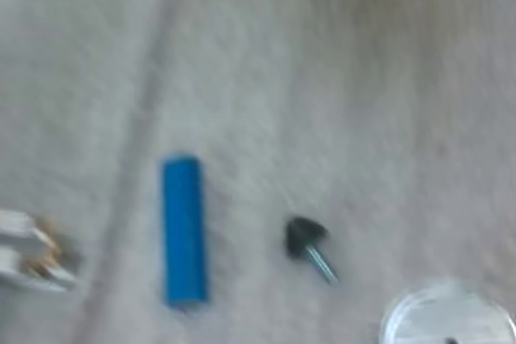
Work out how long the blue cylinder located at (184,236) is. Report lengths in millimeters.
approx. 65 mm

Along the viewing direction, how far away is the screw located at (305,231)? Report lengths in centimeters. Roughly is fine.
approx. 37 cm

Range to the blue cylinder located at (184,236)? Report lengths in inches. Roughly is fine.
approx. 15 in

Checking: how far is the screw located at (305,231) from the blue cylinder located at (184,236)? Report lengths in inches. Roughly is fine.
approx. 2 in

